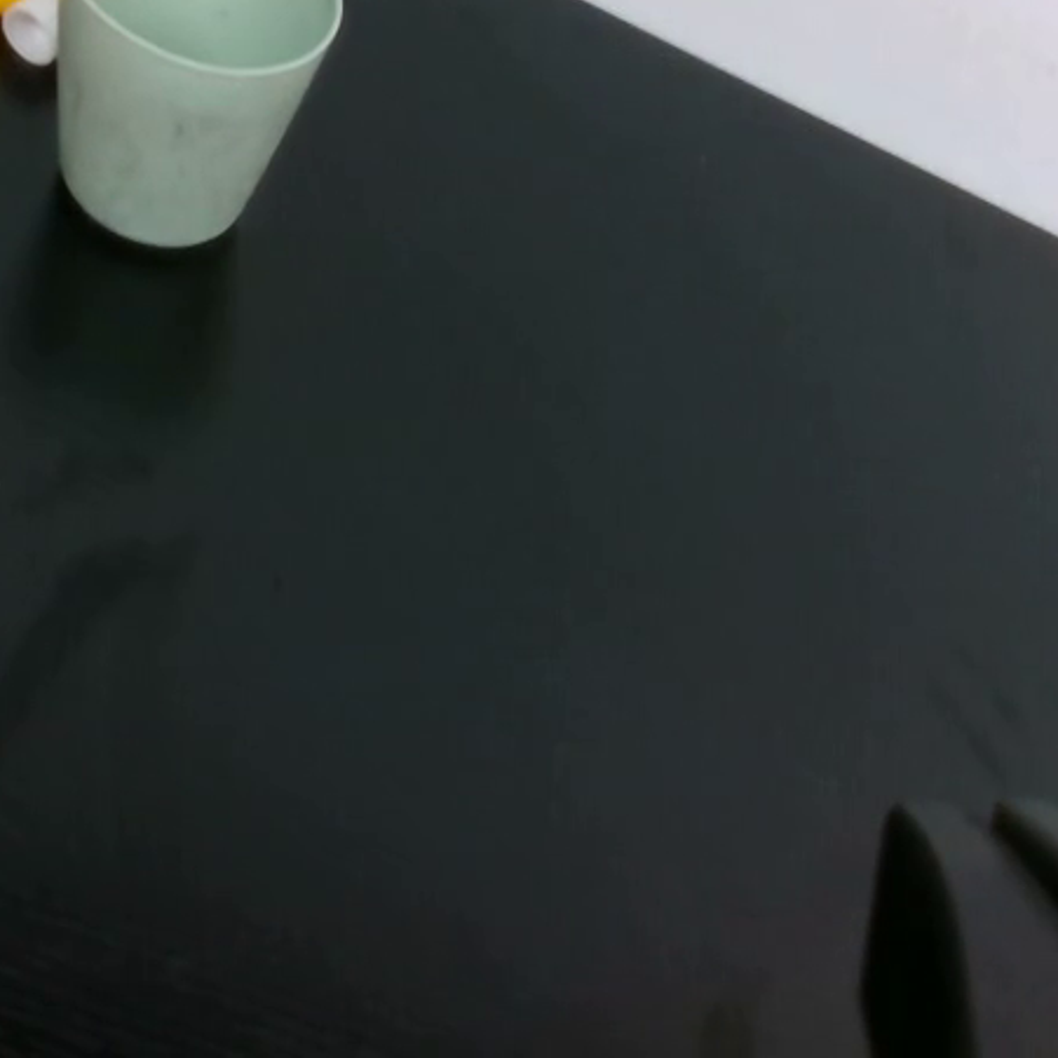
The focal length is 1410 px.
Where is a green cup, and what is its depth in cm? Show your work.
Location: (188, 71)
Edges: (57, 90), (308, 90)
Span in the image = 308 - 57 = 251 px
Actual span ≈ 7.4 cm
Distance from the camera = focal length * actual span / span in the image = 1410 * 7.4 / 251 = 41.6 cm
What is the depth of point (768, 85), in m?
0.63
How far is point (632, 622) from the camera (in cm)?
44.8
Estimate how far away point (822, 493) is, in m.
0.51
